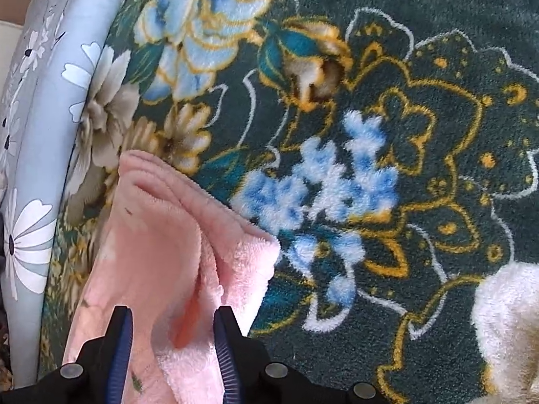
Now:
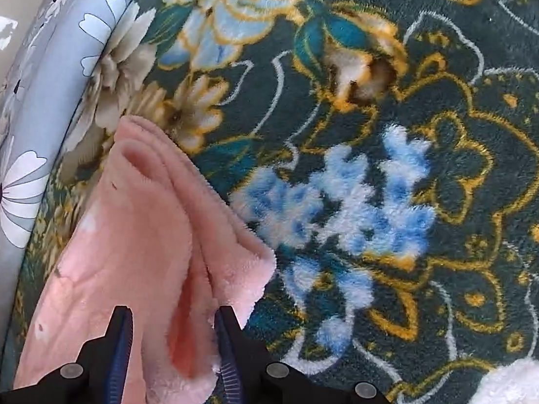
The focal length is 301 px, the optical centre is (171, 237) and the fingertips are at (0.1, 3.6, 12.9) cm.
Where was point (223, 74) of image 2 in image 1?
[203, 99]
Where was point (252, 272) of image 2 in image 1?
[261, 257]
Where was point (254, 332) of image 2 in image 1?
[274, 309]
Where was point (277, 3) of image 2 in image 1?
[237, 29]
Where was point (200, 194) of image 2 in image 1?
[205, 204]
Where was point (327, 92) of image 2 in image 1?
[293, 97]
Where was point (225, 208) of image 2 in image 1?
[228, 211]
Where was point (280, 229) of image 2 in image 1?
[278, 217]
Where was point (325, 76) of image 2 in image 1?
[288, 84]
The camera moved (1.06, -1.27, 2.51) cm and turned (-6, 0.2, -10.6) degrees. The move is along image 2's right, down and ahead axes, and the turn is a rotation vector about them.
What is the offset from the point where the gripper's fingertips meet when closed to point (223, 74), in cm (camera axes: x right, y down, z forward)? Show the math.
Match in image 1: (203, 99)
Lens distortion: noticeable, but triangulation still works here
Corrected for the turn = (203, 99) rotated by (6, -0.2, 10.6) degrees = (233, 68)
Shift in x = 233 - 223 = 10 px
Pixels from centre = 233 - 171 = 62 px
Depth = (focal length · move right - pixels from centre · move ahead) / shift = (301 · 1.06 - 62 · 2.51) / 10 = (319.06 - 155.62) / 10 = 163.44 / 10 = 16.3 cm
Right of the camera ≈ 3.2 cm
Down from the camera ≈ -10.0 cm
Offset = (right, down, depth) - fingertips = (3.2, -10.0, 16.3) - (0.1, 3.6, 12.9) = (3.1, -13.6, 3.4) cm
Between the fingers? no
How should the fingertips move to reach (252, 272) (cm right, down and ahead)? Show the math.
Match in image 1: (261, 257)
Lens distortion: small
Corrected for the turn = (261, 257) rotated by (6, -0.2, 10.6) degrees = (257, 242)
Shift in y = 242 - 272 = -30 px
Pixels from centre = 242 - 237 = 5 px
Depth = (focal length · move down - pixels from centre · move ahead) / shift = (301 · (-1.27) - 5 · 2.51) / (-30) = (-382.27 - 12.55) / (-30) = -394.82 / (-30) = 13.2 cm
Right of the camera = (x - centre x) · depth / focal length = (252 - 171) · 13.2 / 301 = 3.6 cm
Down from the camera = (y - centre y) · depth / focal length = (272 - 237) · 13.2 / 301 = 1.5 cm
Offset = (right, down, depth) - fingertips = (3.6, 1.5, 13.2) - (0.1, 3.6, 12.9) = (3.5, -2.1, 0.3) cm
Between the fingers? no
